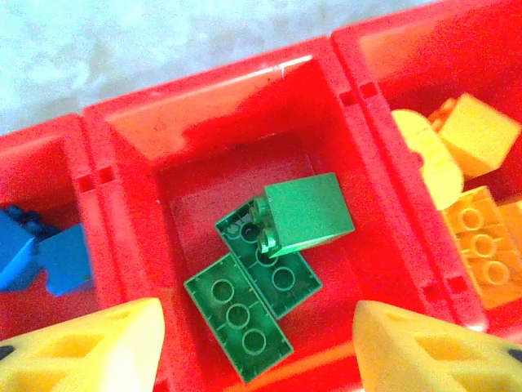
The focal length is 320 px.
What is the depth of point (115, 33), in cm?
24.1
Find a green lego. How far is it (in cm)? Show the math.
Pixel: (253, 340)
Edge pixels: (206, 269), (269, 367)
Size in the image = √((269 - 206)² + (367 - 269)²) = 117 px
Real size ≈ 6.3 cm
Distance from the camera = focal length · real size / size in the image = 320 · 6.3 / 117 = 17.2 cm
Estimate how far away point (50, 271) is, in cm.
17.4
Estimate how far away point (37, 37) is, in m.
0.242
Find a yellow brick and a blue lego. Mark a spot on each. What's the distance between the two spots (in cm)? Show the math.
Yellow brick: at (479, 135), depth ≈ 18.5 cm
Blue lego: at (62, 253), depth ≈ 17.5 cm
Gap in the image plane ≈ 24.6 cm
Depth gap = 18.5 - 17.5 = 1.0 cm
Straight-line distance = √(gap in the image plane² + depth gap²) = √(24.6² + 1.0²) = 24.6 cm
